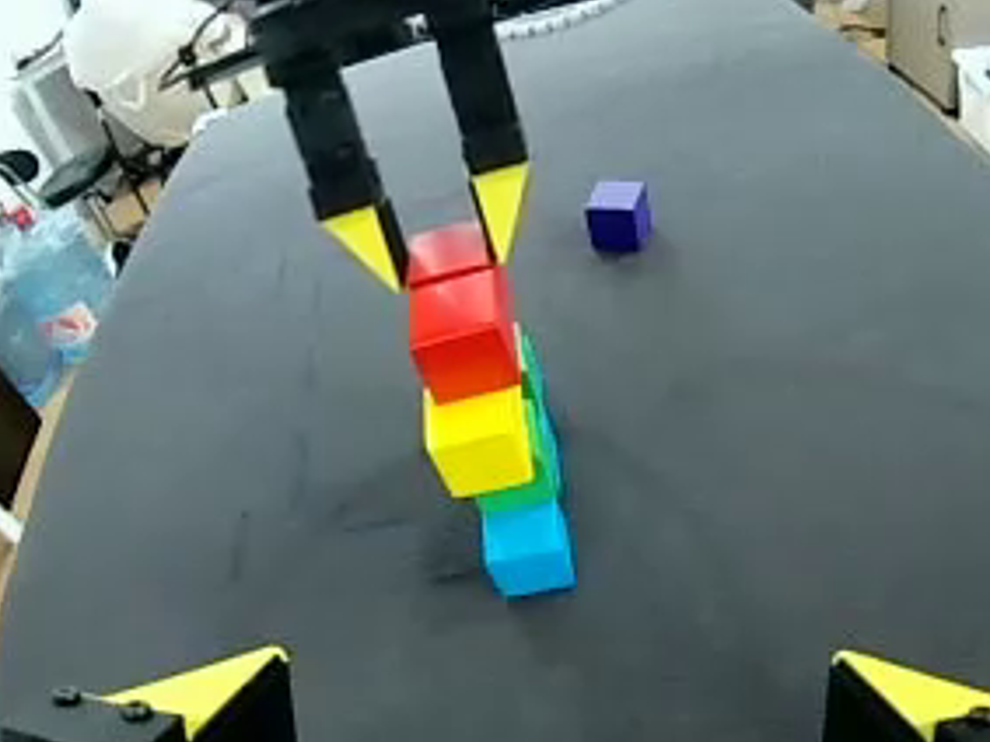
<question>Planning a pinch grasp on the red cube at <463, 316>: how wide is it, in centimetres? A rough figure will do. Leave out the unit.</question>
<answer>3</answer>
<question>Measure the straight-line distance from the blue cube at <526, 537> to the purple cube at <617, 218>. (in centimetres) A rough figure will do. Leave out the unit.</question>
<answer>21</answer>
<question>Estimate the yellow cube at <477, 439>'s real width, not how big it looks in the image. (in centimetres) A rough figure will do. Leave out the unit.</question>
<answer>3</answer>
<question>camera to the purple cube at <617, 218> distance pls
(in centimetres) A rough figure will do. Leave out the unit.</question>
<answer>42</answer>
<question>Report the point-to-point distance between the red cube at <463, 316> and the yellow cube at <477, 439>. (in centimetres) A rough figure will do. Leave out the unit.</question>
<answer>4</answer>
